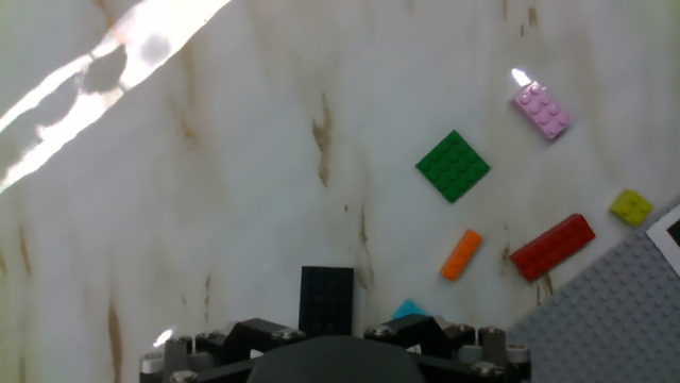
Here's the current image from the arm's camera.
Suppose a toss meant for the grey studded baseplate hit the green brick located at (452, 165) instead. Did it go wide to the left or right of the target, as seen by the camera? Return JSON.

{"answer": "left"}

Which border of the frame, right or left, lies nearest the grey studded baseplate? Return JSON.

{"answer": "right"}

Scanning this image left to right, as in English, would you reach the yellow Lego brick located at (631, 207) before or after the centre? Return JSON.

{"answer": "after"}

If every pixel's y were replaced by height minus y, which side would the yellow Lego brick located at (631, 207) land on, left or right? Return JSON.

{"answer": "right"}

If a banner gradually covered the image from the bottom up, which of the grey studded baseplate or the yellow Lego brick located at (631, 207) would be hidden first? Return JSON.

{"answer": "the grey studded baseplate"}

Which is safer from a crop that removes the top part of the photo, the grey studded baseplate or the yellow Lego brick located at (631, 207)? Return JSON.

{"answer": "the grey studded baseplate"}

